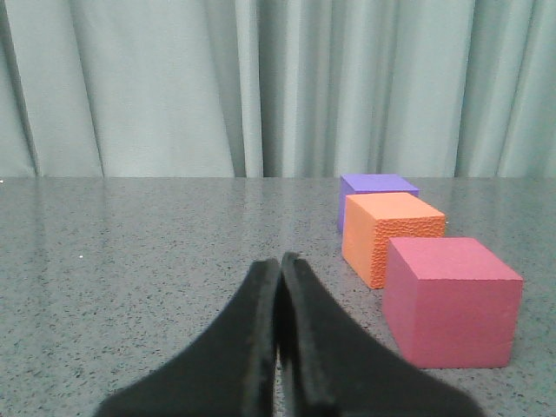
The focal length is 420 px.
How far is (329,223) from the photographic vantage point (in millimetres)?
478

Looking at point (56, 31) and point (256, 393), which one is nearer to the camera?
point (256, 393)

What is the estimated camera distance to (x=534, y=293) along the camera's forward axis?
1.114 feet

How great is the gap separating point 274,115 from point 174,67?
0.166 metres

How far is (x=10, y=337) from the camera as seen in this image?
276 millimetres

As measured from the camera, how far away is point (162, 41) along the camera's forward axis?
60.6 cm

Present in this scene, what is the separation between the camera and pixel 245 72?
2.056 feet

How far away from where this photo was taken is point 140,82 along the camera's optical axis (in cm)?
62.2

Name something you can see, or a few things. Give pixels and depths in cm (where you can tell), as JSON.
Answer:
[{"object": "purple block", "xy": [377, 184], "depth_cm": 42.0}, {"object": "pink-red block", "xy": [451, 299], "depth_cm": 24.0}, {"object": "orange block", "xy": [392, 234]}]

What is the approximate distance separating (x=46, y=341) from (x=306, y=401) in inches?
10.42

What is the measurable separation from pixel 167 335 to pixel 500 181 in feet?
1.904

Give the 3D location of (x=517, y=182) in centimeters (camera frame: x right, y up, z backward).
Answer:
(36.8, 1.1, -66.3)

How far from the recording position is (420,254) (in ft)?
0.880

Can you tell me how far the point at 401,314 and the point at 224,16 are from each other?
509mm

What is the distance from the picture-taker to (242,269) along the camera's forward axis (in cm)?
36.9

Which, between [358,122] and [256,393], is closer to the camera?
[256,393]

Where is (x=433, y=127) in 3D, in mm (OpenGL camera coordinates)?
(241, 97, -668)
